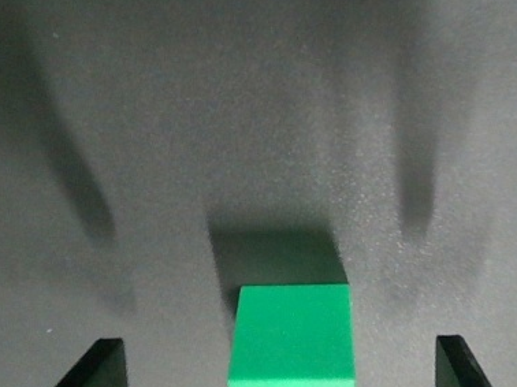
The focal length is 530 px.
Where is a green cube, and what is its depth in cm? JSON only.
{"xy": [292, 364], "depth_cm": 14.6}
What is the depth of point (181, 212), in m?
0.150
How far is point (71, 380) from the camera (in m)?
0.126
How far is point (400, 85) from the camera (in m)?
0.128
